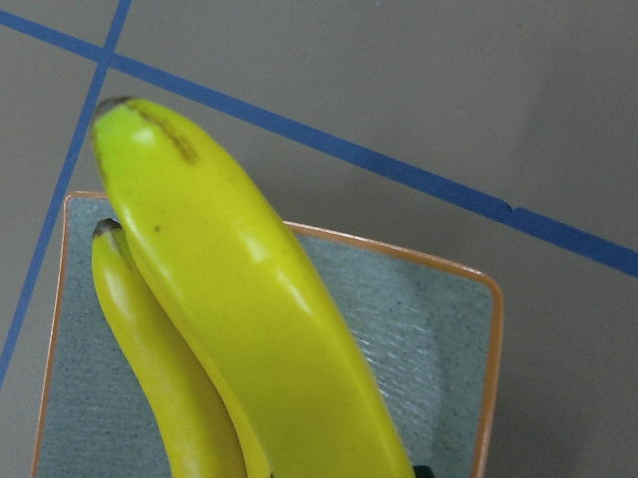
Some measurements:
<question>how far away is the spot at pixel (524, 233) from the spot at pixel (42, 293)
[A] 11.4cm [B] 31.7cm [C] 19.0cm [D] 6.8cm</question>
<answer>B</answer>
<question>how far away is the spot at pixel (601, 249) from the spot at pixel (270, 339)
[A] 16.2cm [B] 7.8cm</question>
<answer>A</answer>
<question>how far away is the spot at pixel (115, 145) from the spot at pixel (186, 146)
[A] 1.8cm [B] 3.7cm</question>
<answer>A</answer>
<question>Which is closer to where the photo was taken from, the spot at pixel (42, 293) or the spot at pixel (601, 249)?
[A] the spot at pixel (42, 293) [B] the spot at pixel (601, 249)</question>
<answer>B</answer>
<question>The spot at pixel (524, 233) is how far from the camera?
[A] 5.5cm [B] 21.4cm [C] 10.8cm [D] 2.8cm</question>
<answer>B</answer>
<question>Is the spot at pixel (375, 149) nearer to the camera than the spot at pixel (186, 146), or the other way round?
[A] the spot at pixel (186, 146) [B] the spot at pixel (375, 149)</question>
<answer>A</answer>
